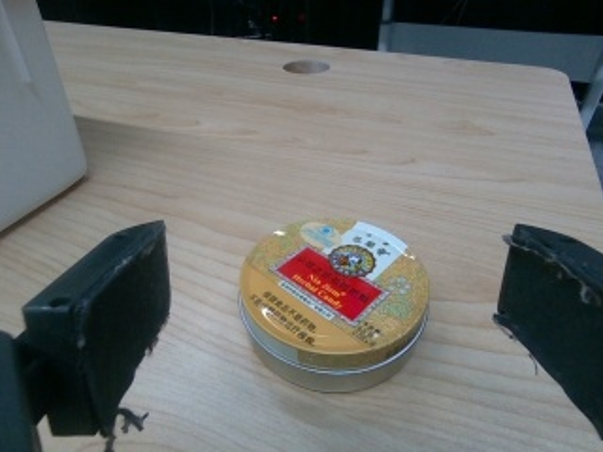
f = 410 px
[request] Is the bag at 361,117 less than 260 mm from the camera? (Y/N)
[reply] I'd need a view that shows the bag, and this one doesn't.
